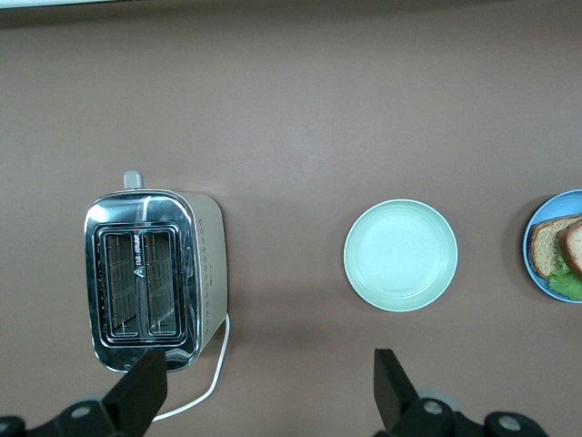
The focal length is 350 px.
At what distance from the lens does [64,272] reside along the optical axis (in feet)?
2.156

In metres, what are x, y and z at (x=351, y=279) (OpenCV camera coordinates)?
(0.101, 0.100, 0.622)

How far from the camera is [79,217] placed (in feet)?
2.135

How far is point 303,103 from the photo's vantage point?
626 millimetres

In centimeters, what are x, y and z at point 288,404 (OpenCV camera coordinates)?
(-1.0, 34.2, 65.8)

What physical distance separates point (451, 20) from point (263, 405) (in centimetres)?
77.4

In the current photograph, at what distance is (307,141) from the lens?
0.630 meters

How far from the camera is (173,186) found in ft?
2.106

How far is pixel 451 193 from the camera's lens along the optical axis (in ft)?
2.058

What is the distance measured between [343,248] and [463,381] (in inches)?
13.09

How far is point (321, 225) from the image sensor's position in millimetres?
638

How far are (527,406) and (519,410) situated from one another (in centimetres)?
1.6

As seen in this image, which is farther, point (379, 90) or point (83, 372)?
point (83, 372)

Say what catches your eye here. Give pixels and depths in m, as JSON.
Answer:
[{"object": "sandwich", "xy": [550, 246], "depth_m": 0.599}]

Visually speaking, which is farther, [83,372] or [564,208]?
[83,372]

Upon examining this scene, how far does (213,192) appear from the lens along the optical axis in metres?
0.640

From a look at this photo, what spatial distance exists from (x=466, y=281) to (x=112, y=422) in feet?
2.126
